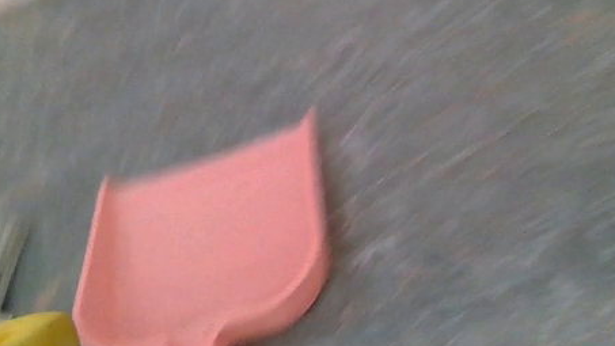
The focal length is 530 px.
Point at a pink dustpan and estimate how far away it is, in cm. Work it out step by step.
Pixel: (205, 258)
Endpoints: (75, 305), (321, 288)
Span in the image = √((321 − 75)² + (305 − 288)²) = 247 px
Actual span ≈ 13.1 cm
Distance from the camera = focal length × actual span ÷ span in the image = 530 × 13.1 ÷ 247 = 28.1 cm
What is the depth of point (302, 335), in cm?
25.9
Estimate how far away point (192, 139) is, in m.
0.355
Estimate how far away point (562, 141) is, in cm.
27.5
